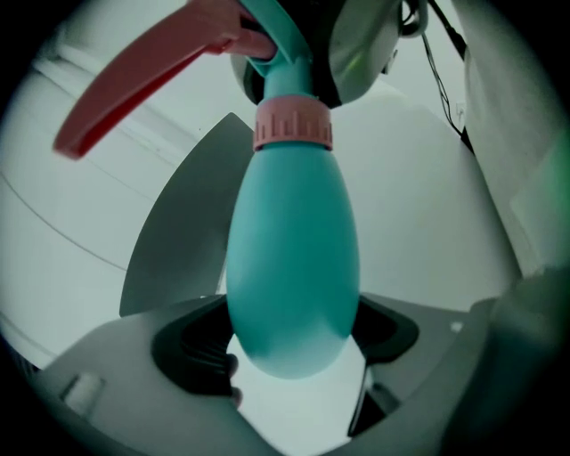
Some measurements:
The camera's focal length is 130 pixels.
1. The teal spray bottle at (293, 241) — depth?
That's 6.0 centimeters.
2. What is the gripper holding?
A teal spray bottle
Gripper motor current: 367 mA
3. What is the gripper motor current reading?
The gripper motor current is 367 mA.
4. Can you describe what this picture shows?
A teal spray bottle with a pink collar and pink trigger is held between the black pads of a gripper, with pale surfaces behind it.
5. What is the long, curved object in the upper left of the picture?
It is the pink trigger lever of a spray bottle.
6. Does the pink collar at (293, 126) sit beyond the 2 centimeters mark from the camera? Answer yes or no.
Yes.
